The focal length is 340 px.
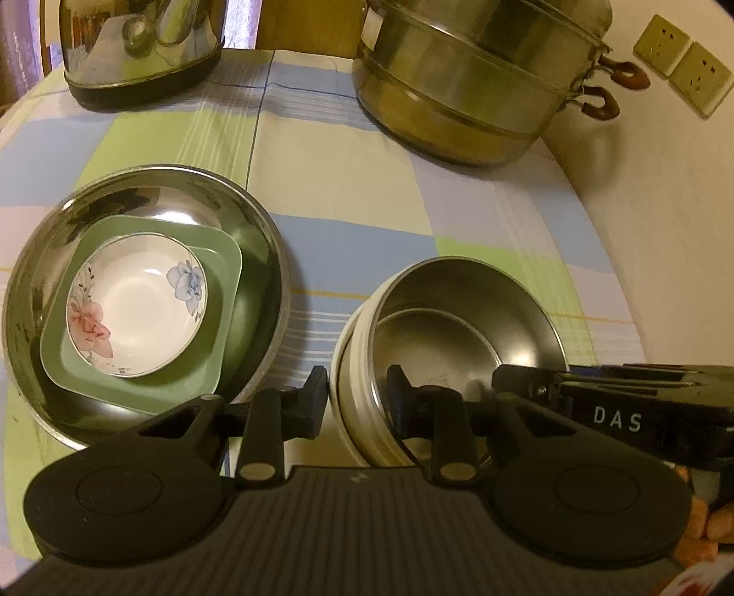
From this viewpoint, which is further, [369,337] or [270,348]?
[270,348]

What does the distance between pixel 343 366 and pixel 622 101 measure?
0.540 m

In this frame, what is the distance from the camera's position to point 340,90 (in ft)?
1.284

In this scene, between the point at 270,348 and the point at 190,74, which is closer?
the point at 270,348

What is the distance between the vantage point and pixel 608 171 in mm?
382

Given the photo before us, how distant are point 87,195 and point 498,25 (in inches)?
14.31

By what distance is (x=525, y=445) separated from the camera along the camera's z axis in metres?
0.064

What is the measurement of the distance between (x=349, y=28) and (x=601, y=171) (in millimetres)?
437

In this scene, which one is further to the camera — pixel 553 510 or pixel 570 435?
pixel 570 435

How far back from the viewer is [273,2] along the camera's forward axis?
1.160 feet

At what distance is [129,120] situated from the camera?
0.282 m

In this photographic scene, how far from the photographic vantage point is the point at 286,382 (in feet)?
0.681

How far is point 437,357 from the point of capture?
0.612 ft

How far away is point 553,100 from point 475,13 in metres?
0.129

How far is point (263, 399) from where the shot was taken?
0.304 feet

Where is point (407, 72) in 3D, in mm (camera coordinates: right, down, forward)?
(48, -212, 281)

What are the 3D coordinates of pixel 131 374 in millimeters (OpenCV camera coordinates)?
(-131, 48, 162)

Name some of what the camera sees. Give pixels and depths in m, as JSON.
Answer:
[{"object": "green square plate", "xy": [216, 330], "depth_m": 0.203}, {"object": "floral white bowl", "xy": [138, 307], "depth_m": 0.197}, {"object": "stacked steel steamer pot", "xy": [468, 87], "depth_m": 0.267}, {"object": "large steel basin", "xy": [257, 257], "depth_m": 0.219}, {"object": "cream outer wall", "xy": [357, 382], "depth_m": 0.121}, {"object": "steel kettle", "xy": [138, 51], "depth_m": 0.235}]
